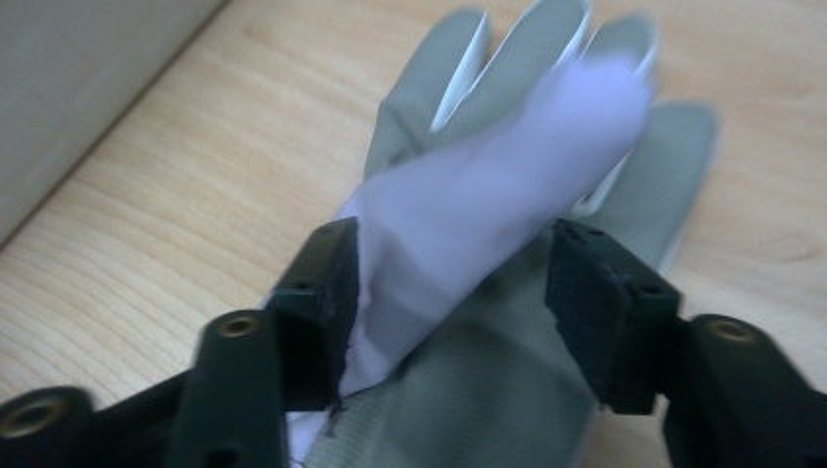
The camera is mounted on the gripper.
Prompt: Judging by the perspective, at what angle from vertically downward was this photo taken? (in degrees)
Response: around 24°

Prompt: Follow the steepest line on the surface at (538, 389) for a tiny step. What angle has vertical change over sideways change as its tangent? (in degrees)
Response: around 7°

